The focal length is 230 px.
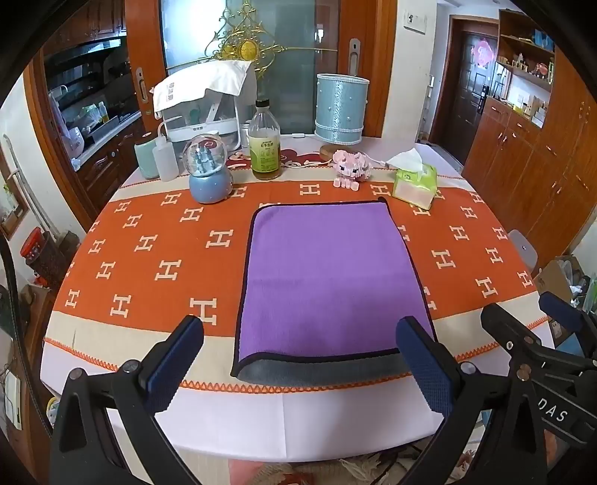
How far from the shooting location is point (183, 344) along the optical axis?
0.088m

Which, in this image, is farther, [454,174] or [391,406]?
[454,174]

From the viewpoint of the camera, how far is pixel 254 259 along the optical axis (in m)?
0.380

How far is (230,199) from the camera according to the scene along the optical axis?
49.8 centimetres

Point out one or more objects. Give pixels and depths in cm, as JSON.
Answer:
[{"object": "pink toy", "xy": [351, 168], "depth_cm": 48.8}, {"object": "grey underside", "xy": [317, 371], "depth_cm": 25.3}, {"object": "green tissue pack", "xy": [414, 183], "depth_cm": 45.4}, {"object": "purple towel", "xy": [328, 276], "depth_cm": 36.1}, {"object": "bottle", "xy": [265, 144], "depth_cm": 46.6}, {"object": "snow globe", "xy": [209, 175], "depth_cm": 43.9}]

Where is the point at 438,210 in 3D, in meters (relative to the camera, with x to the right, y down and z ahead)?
(0.348, -0.102, 0.482)

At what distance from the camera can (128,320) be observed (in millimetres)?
300

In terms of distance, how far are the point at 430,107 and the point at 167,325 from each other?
3577mm

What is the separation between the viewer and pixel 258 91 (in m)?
0.660

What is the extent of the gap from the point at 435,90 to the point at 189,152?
3.378 m

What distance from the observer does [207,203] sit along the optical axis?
477mm

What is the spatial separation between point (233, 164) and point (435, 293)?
0.591 metres

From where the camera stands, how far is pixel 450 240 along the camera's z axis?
421mm

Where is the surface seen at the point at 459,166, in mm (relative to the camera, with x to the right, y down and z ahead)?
(2077, -1107, 2253)

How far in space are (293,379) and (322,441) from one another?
9.2 cm

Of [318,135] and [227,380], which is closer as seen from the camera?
[227,380]

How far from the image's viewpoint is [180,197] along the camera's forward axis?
0.510 metres

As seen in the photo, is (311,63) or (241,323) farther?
(311,63)
